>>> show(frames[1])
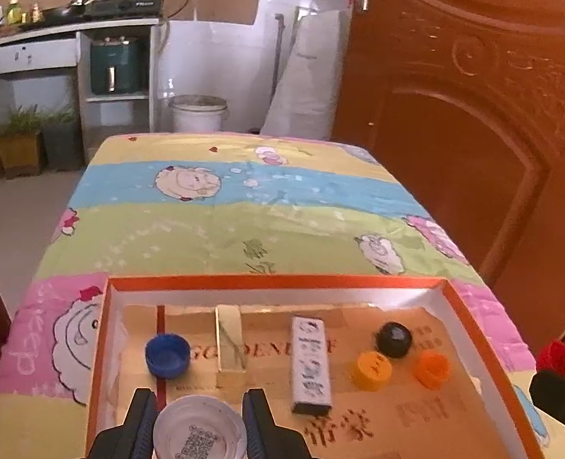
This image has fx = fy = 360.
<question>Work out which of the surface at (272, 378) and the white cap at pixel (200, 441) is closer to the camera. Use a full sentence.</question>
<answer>Of the surface at (272, 378) and the white cap at pixel (200, 441), nearest the camera position is the white cap at pixel (200, 441).</answer>
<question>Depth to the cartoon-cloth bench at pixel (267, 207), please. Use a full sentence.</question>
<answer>The camera sees the cartoon-cloth bench at pixel (267, 207) at a depth of 42.8 cm.</answer>
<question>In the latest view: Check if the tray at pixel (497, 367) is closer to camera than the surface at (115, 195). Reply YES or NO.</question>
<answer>YES</answer>
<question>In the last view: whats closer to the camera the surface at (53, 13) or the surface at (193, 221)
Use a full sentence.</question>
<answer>For the surface at (53, 13) versus the surface at (193, 221), closer to the camera is the surface at (193, 221).</answer>
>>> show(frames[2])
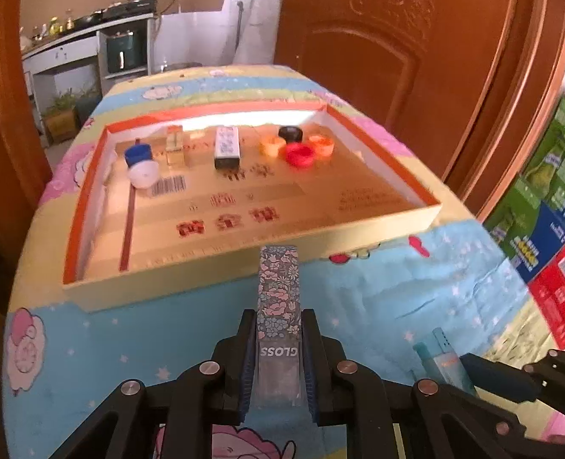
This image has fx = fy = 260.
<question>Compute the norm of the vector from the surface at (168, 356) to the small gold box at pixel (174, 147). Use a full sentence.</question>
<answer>As the crow flies, the surface at (168, 356) to the small gold box at pixel (174, 147) is 19.4 cm.</answer>
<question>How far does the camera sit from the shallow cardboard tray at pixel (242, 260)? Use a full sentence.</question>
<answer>The estimated depth of the shallow cardboard tray at pixel (242, 260) from the camera is 15.2 cm.</answer>
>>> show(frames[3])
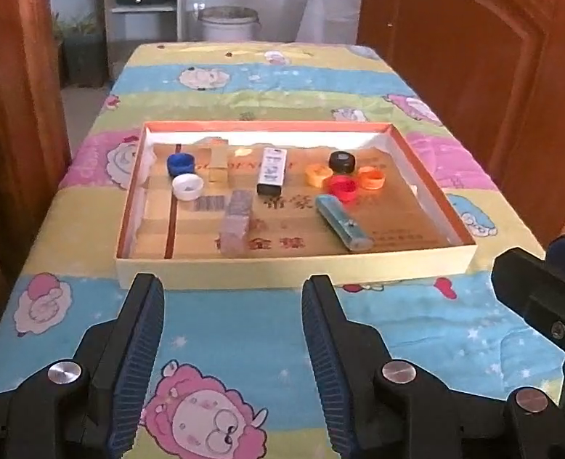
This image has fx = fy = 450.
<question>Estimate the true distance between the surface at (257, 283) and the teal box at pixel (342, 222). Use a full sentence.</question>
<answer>The estimated distance from the teal box at pixel (342, 222) to the surface at (257, 283) is 9.7 cm.</answer>
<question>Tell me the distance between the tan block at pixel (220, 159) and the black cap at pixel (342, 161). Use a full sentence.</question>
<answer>The segment joining the tan block at pixel (220, 159) and the black cap at pixel (342, 161) has a length of 13.5 cm.</answer>
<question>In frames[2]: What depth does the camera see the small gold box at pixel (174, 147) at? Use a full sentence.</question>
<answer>The z-distance from the camera to the small gold box at pixel (174, 147) is 23.6 cm.</answer>
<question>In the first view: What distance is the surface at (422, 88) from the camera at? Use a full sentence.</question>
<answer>Relative to the camera, the surface at (422, 88) sits at a depth of 77.3 cm.</answer>
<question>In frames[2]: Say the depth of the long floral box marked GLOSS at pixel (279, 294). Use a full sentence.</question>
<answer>The depth of the long floral box marked GLOSS at pixel (279, 294) is 11.6 cm.</answer>
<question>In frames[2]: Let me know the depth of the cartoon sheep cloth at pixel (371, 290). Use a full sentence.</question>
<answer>Relative to the camera, the cartoon sheep cloth at pixel (371, 290) sits at a depth of 17.5 cm.</answer>
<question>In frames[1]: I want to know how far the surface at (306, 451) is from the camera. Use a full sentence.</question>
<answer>From the lens, the surface at (306, 451) is about 8.1 cm away.</answer>
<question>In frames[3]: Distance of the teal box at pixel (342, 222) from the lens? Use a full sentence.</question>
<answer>The teal box at pixel (342, 222) appears at a camera distance of 39.3 cm.</answer>
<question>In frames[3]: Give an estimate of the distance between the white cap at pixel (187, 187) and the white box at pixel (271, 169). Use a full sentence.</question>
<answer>The distance separating the white cap at pixel (187, 187) and the white box at pixel (271, 169) is roughly 8.9 cm.</answer>
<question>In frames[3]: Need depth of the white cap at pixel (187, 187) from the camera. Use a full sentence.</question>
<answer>The camera sees the white cap at pixel (187, 187) at a depth of 43.9 cm.</answer>
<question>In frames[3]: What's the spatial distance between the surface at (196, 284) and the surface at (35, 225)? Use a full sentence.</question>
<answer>The surface at (196, 284) and the surface at (35, 225) are 19.9 cm apart.</answer>
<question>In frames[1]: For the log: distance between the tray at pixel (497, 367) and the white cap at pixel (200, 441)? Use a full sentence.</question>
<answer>The Euclidean distance from the tray at pixel (497, 367) to the white cap at pixel (200, 441) measures 25.6 cm.</answer>
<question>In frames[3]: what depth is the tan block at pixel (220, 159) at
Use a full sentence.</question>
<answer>The tan block at pixel (220, 159) has a depth from the camera of 45.6 cm.</answer>
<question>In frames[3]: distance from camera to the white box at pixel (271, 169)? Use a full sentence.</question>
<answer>The camera sees the white box at pixel (271, 169) at a depth of 46.0 cm.</answer>
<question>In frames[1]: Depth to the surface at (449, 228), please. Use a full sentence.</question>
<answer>Judging by eye, the surface at (449, 228) is 76.7 cm from the camera.</answer>
